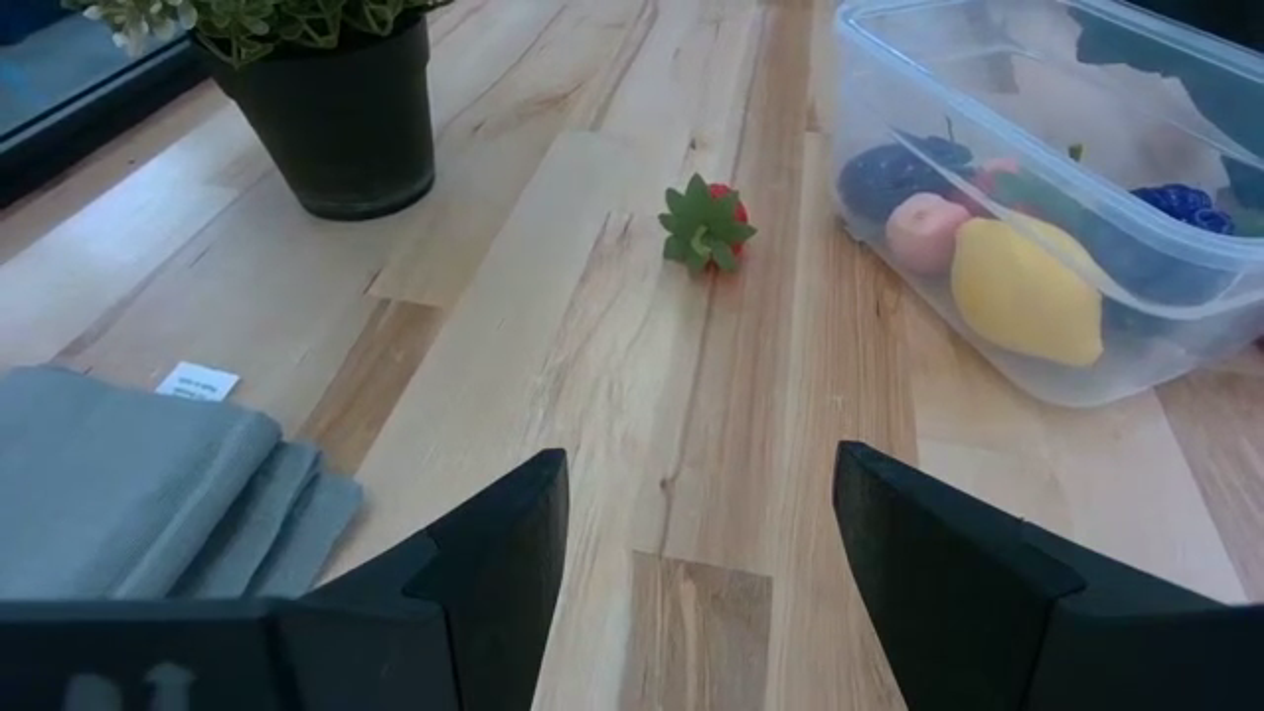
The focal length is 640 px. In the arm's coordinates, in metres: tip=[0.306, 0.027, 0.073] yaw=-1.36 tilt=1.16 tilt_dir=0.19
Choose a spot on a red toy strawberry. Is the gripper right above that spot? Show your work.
Red toy strawberry: pixel (704, 218)
Spot straight below the gripper: (666, 660)
Offset right in the picture ≈ 0.017 m
Offset up in the picture ≈ 0.157 m
Picture right, in the arm's axes = (cos(yaw), sin(yaw)) = (cos(-1.36), sin(-1.36)) = (0.209, -0.978)
Picture up, in the arm's axes = (-sin(yaw), cos(yaw)) = (0.978, 0.209)
Move = offset right × picture right + offset up × picture up = 0.017 × (0.209, -0.978) + 0.157 × (0.978, 0.209) = (0.157, 0.016) m
New position = tip + move = (0.306, 0.027) + (0.157, 0.016) = (0.463, 0.043) m
Distance to move = √(0.157² + 0.016²) = 0.158 m
Lined up (within 0.02 m)? 0.158 ≥ 0.02, so no
